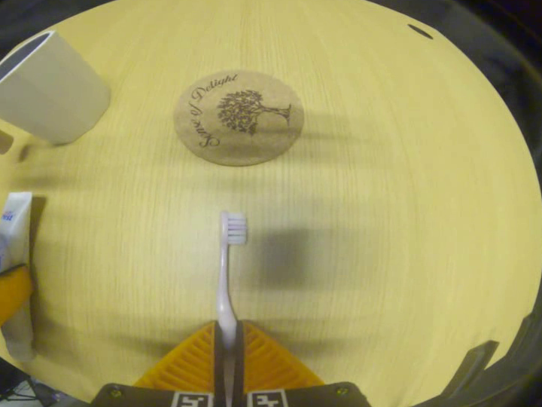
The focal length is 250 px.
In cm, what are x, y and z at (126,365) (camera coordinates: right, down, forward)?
(-10.0, 13.0, 11.8)

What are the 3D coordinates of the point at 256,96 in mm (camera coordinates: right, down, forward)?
(-7, -93, 173)

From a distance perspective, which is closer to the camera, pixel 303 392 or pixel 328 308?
pixel 303 392

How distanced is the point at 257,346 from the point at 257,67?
22.4 cm

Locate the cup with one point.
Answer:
(44, 88)

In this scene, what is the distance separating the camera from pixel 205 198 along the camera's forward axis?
0.153 metres

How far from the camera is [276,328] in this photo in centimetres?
13.8

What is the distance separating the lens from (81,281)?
0.428ft

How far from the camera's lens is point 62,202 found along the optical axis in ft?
0.466

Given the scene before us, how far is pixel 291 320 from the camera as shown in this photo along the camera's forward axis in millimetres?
140

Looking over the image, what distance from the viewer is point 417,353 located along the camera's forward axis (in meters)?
0.143

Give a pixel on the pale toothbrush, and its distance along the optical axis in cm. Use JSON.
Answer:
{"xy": [225, 304], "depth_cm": 13.6}

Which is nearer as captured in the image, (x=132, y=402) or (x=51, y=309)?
(x=132, y=402)

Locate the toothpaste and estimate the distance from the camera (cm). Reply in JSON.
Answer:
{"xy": [13, 243], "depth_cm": 10.4}

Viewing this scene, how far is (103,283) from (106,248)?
0.093 feet

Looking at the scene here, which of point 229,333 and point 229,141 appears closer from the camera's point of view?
point 229,333

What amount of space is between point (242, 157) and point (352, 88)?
0.121m

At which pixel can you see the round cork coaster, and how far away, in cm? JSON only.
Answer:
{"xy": [239, 117], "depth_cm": 16.7}

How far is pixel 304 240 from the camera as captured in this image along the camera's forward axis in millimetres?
153

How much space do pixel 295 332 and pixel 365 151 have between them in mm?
148

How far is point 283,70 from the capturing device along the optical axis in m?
0.182
